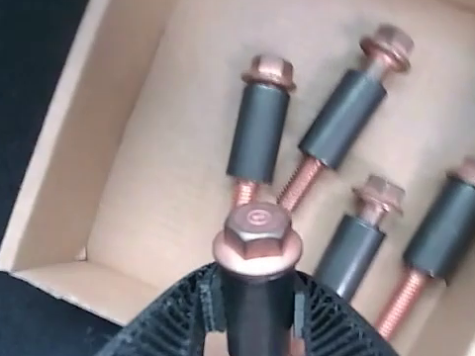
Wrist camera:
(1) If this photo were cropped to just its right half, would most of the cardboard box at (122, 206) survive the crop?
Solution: No.
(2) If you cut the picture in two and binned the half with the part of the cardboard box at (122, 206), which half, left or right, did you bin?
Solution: Left.
